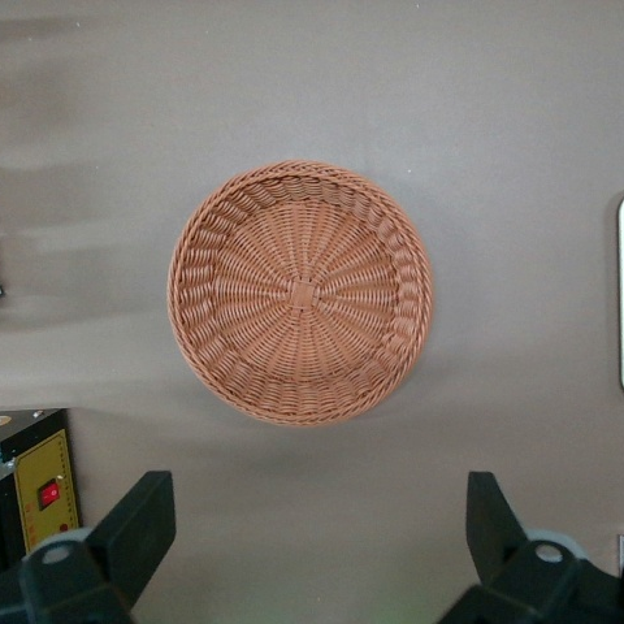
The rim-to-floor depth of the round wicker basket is 4.4 centimetres.
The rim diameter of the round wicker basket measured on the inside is 27.8 centimetres.
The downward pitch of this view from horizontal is 81°.
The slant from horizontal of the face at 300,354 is 3°.
